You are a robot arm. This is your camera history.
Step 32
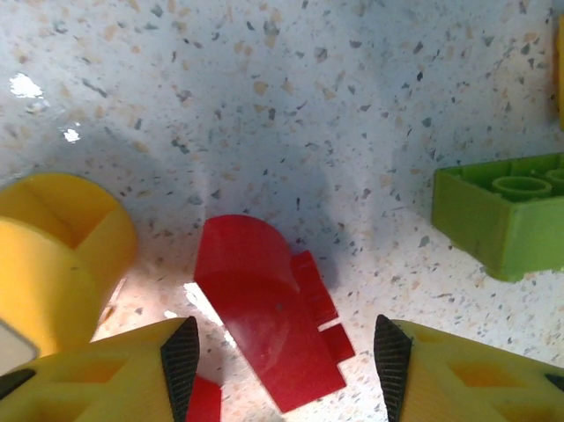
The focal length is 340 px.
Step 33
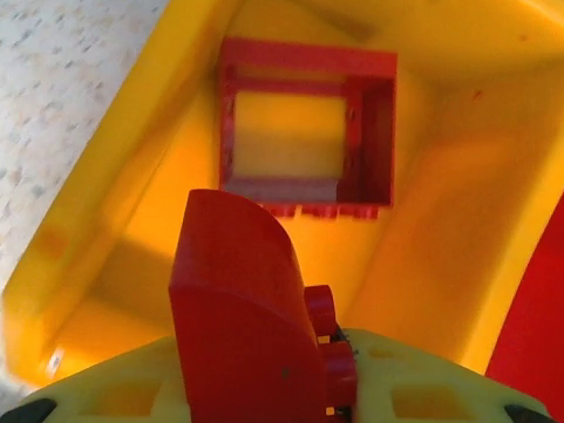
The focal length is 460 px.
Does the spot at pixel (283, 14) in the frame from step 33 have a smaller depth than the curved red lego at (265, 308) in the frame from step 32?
no
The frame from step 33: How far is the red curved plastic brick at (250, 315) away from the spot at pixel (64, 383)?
3.2 centimetres
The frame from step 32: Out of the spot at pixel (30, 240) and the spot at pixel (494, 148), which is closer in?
the spot at pixel (30, 240)
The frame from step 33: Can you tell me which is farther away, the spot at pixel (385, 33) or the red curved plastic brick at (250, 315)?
the spot at pixel (385, 33)
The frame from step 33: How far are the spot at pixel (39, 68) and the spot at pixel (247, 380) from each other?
15.9 centimetres
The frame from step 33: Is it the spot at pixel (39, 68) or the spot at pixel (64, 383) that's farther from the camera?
the spot at pixel (39, 68)
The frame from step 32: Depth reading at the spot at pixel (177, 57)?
8.4 centimetres
